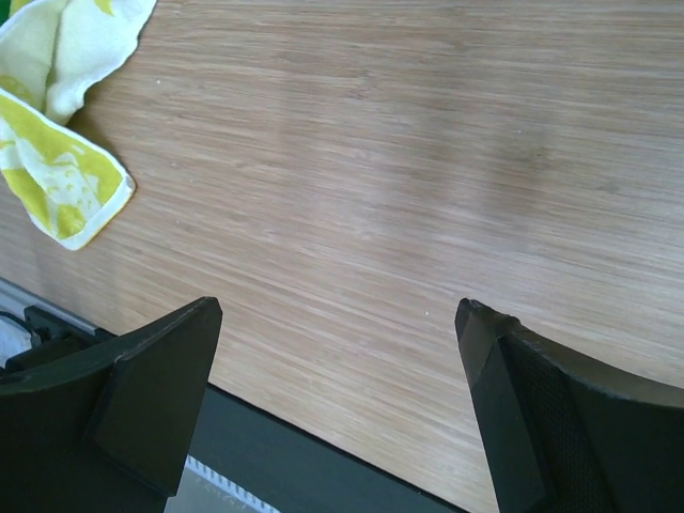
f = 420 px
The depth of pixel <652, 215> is twenty centimetres.
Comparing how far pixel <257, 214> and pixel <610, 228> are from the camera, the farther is pixel <257, 214>.
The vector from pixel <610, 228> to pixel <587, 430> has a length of seventeen centimetres.
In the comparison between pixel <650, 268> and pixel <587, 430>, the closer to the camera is pixel <587, 430>.
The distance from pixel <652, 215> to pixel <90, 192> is forty-four centimetres.
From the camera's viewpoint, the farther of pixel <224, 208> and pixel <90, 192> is pixel <90, 192>.
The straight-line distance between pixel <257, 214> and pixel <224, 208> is three centimetres.
